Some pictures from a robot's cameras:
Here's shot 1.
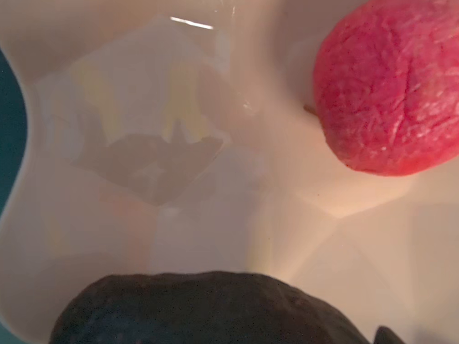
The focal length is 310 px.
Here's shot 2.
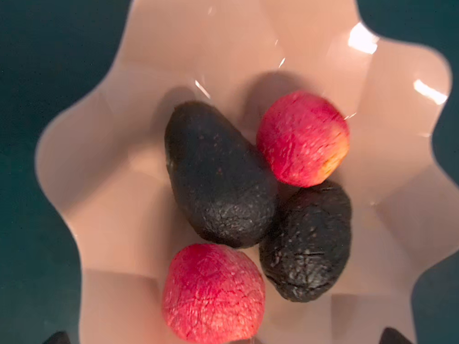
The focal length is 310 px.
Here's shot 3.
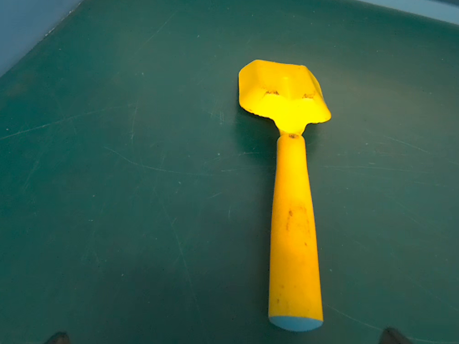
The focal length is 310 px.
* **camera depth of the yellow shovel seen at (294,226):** 157mm
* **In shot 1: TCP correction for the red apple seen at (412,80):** right by 59mm / up by 65mm
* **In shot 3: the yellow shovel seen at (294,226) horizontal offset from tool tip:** right by 37mm
